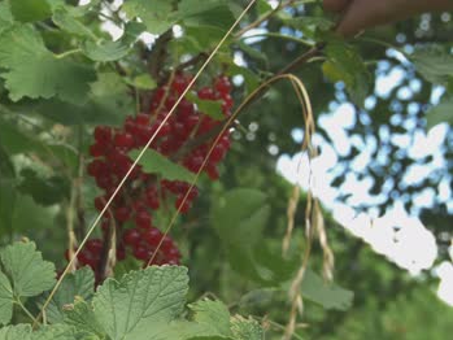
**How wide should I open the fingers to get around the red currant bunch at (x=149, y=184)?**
70 mm.

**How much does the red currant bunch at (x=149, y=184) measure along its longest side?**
138 mm.

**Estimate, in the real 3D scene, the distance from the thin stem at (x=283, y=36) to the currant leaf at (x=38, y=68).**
165 mm.

